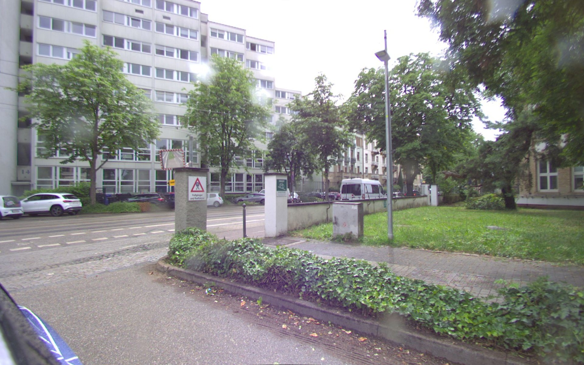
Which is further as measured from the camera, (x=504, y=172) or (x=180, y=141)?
(x=180, y=141)

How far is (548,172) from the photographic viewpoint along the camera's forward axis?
20606 millimetres

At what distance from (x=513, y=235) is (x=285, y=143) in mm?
36292

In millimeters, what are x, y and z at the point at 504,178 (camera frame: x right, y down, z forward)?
(11761, -168, 16417)

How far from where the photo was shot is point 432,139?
3038 cm

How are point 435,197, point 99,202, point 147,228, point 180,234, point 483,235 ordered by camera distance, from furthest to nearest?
point 99,202 → point 435,197 → point 147,228 → point 180,234 → point 483,235

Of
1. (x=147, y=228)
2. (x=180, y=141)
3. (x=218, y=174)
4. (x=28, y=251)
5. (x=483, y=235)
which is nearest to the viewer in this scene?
(x=483, y=235)

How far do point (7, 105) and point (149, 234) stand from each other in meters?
27.9

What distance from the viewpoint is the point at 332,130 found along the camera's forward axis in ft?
64.2

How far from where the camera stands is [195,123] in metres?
35.0

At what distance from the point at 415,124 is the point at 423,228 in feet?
68.2

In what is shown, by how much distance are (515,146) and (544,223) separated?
20.6 ft

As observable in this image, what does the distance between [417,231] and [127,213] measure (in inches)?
848

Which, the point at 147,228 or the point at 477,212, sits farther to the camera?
the point at 477,212

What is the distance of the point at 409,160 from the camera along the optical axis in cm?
2820

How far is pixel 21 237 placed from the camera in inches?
437

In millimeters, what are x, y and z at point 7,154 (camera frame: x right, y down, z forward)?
(-26213, -2417, 28428)

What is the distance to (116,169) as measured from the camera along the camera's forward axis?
35.0m

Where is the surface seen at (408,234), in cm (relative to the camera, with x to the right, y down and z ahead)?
(314, 135, 785)

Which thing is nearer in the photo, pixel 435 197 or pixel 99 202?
pixel 435 197

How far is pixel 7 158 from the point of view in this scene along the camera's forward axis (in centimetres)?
2841

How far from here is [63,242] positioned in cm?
1008

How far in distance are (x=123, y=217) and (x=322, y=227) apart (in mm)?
15892
